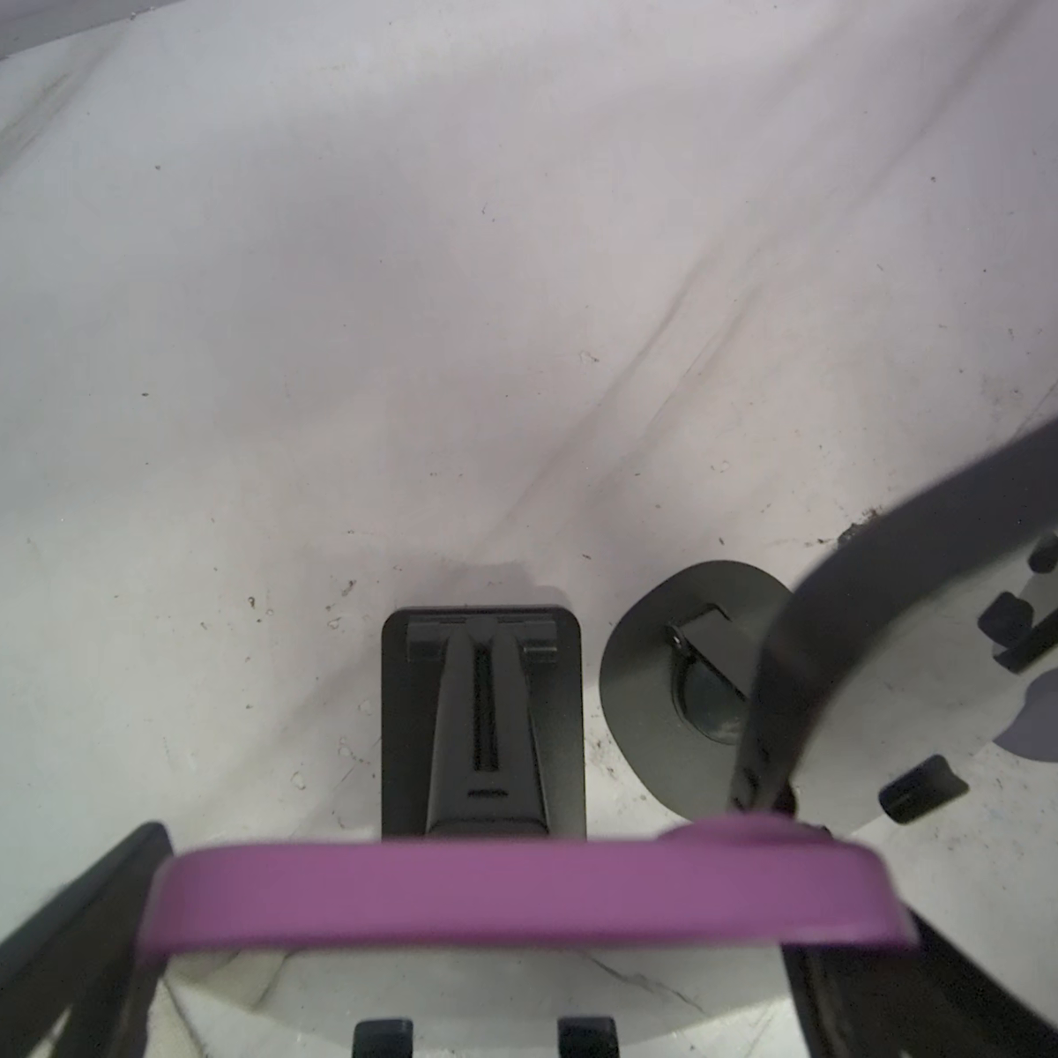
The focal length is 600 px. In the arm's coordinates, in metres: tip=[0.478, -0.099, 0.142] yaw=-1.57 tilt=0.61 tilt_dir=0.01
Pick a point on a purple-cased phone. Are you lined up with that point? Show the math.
Purple-cased phone: pixel (520, 893)
Going straight down, the gripper lands at: (485, 801)
Error right in the image ≈ 0.004 m
Error up in the image ≈ 0.015 m (measured in the arm's xy plane; from this camera angle, the point appears below the landing spot)
Image right, in the arm's axes = (cos(yaw), sin(yaw)) = (cos(-1.57), sin(-1.57)) = (0.001, -1.000)
Image up, in the arm's axes = (-sin(yaw), cos(yaw)) = (1.000, 0.001)
Move = error right × image right + error up × image up = 0.004 × (0.001, -1.000) + 0.015 × (1.000, 0.001) = (0.015, -0.004) m
Target = tip + move = (0.478, -0.099) + (0.015, -0.004) = (0.493, -0.103) m
Length of the move = √(0.015² + (-0.004)²) = 0.016 m
Lined up (within 0.02 m)? 0.016 < 0.02, so yes
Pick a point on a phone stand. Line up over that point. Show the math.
Phone stand: pixel (482, 714)
Going straight down, the gripper lands at: (485, 801)
Error right in the image ≈ -0.001 m
Error up in the image ≈ 0.011 m
Image right, in the arm's axes = (cos(yaw), sin(yaw)) = (cos(-1.57), sin(-1.57)) = (0.001, -1.000)
Image up, in the arm's axes = (-sin(yaw), cos(yaw)) = (1.000, 0.001)
Move = error right × image right + error up × image up = -0.001 × (0.001, -1.000) + 0.011 × (1.000, 0.001) = (0.011, 0.001) m
Target = tip + move = (0.478, -0.099) + (0.011, 0.001) = (0.489, -0.098) m
Length of the move = √(0.011² + 0.001²) = 0.011 m
Already lined up (within 0.02 m)? 0.011 < 0.02, so yes
